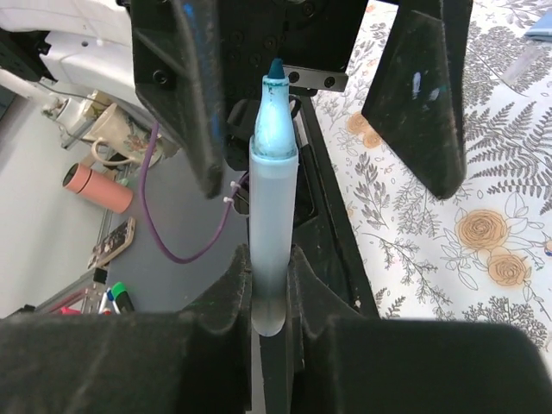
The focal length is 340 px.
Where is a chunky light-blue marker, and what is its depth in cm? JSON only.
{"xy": [272, 147], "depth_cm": 9.4}
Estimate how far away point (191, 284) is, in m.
0.518
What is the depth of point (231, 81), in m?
0.155
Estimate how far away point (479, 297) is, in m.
0.278
